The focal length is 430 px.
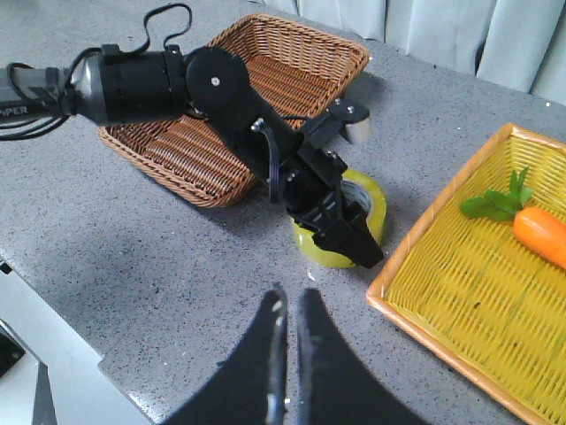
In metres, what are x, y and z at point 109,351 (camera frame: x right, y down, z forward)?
(-0.190, 0.159, 0.469)

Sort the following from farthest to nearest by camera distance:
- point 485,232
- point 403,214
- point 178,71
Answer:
point 403,214 > point 485,232 > point 178,71

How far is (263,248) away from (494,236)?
26.4 cm

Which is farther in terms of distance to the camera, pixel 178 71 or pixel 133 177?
pixel 133 177

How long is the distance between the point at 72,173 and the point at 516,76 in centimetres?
65.4

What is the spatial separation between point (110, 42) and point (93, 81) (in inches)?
23.22

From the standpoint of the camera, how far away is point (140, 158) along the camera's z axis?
0.548m

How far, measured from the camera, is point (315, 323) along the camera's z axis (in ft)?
0.299

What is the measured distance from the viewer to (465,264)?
18.47 inches

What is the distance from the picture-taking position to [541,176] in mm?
492

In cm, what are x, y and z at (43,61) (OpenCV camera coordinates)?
(-45.6, -26.6, 82.0)

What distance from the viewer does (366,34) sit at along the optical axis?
74.4 centimetres

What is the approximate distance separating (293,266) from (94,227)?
27.3 cm

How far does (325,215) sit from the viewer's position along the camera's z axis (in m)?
0.388

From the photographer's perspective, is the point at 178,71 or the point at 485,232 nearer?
the point at 178,71

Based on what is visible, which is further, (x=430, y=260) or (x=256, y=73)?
(x=256, y=73)

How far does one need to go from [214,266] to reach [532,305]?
34.3 centimetres

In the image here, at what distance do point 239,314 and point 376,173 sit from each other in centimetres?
25.4

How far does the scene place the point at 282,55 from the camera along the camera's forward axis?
0.709 metres

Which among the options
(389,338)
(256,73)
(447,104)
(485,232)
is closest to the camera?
(389,338)

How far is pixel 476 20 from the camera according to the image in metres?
0.592

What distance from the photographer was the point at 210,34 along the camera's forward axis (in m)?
0.812

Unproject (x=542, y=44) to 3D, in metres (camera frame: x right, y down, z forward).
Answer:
(0.333, -0.206, 0.567)
